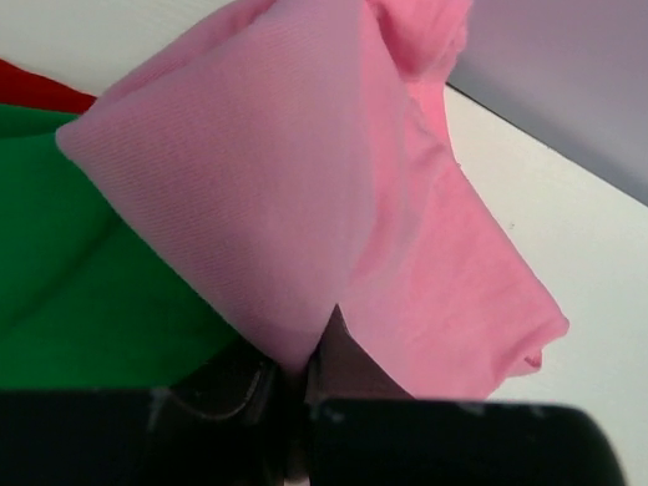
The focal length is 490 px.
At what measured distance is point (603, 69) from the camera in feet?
0.710

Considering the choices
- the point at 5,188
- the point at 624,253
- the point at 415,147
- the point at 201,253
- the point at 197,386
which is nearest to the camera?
the point at 197,386

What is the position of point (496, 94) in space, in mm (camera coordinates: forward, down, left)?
(275, -84, -97)

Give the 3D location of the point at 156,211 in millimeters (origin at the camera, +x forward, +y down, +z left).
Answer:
(95, -6, 32)

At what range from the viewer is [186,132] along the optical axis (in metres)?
0.094

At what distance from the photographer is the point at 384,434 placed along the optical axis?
31 millimetres

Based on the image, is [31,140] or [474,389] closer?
[31,140]

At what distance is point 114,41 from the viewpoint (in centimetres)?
21.7

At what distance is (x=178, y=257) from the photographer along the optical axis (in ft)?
0.322

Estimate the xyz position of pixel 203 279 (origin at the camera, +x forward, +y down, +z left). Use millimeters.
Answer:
(100, 8, 25)

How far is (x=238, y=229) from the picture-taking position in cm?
9.9

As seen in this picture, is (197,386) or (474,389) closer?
(197,386)

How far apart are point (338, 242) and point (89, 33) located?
0.550 feet

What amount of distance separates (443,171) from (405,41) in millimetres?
66

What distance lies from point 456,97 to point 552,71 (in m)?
0.056

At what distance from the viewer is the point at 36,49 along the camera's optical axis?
20.8 centimetres

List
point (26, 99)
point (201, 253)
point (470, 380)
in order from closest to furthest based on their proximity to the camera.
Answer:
point (201, 253) < point (26, 99) < point (470, 380)

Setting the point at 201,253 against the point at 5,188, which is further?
the point at 5,188

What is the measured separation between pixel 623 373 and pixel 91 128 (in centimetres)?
37.2

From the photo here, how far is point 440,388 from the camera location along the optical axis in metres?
0.250

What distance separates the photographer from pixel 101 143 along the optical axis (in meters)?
0.091

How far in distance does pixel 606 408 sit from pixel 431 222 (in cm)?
21.0

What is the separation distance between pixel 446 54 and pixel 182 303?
169mm
